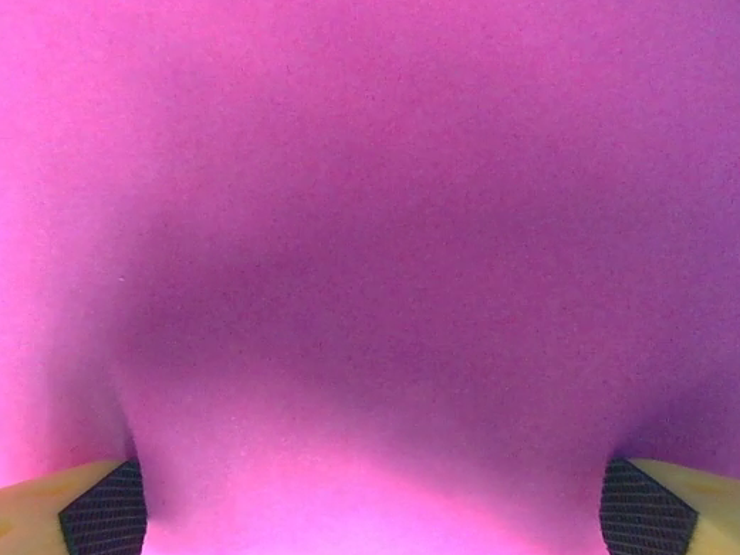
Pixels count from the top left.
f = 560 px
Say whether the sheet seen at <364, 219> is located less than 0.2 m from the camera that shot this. Yep
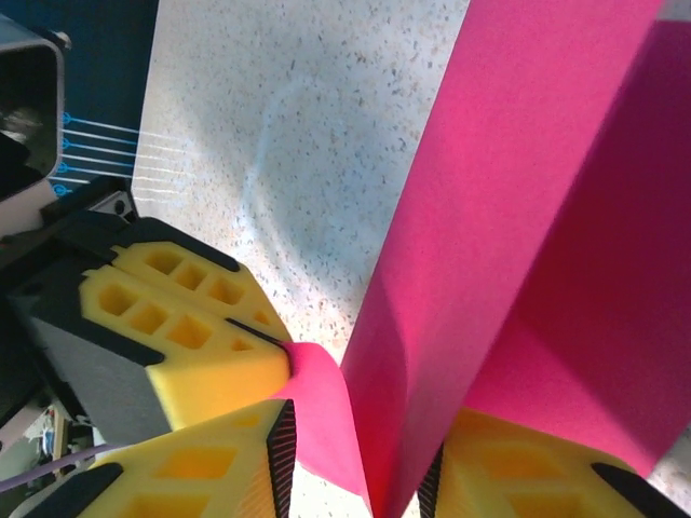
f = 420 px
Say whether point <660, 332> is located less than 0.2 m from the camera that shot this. Yep
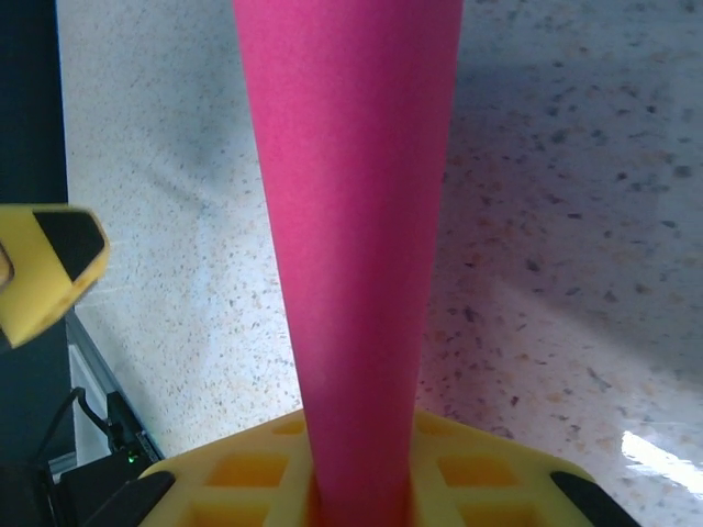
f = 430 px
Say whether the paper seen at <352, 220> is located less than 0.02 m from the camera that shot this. Nope
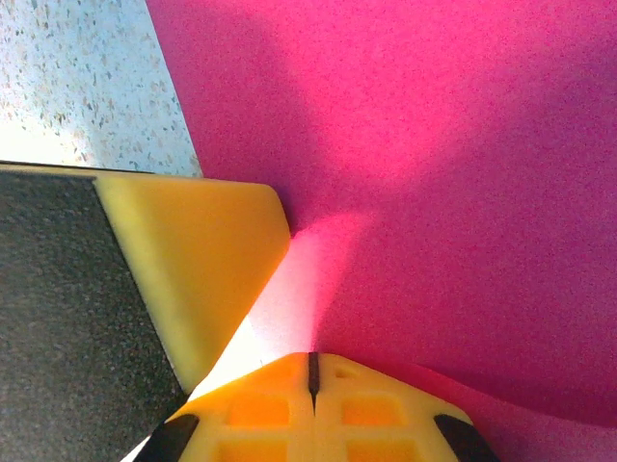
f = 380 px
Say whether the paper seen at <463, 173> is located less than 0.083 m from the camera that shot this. Yep
